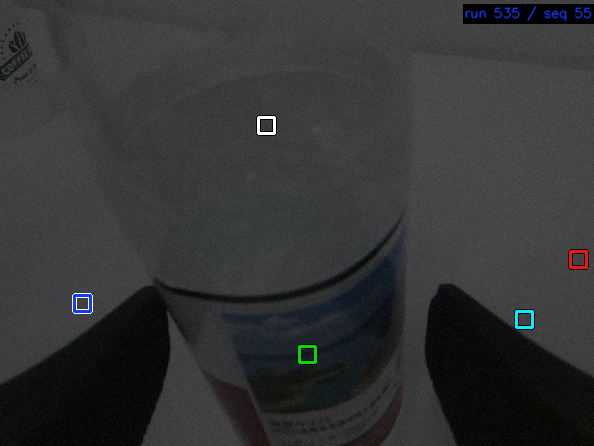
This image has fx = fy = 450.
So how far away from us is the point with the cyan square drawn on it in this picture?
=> ~20.9 cm
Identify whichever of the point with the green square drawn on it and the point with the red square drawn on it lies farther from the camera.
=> the point with the red square drawn on it
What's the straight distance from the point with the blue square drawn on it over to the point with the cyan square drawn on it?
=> ~22.6 cm
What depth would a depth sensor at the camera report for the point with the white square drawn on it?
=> ~36.7 cm
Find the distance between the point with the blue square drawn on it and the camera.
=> ~25.2 cm
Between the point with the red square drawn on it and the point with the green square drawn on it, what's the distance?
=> ~19.1 cm
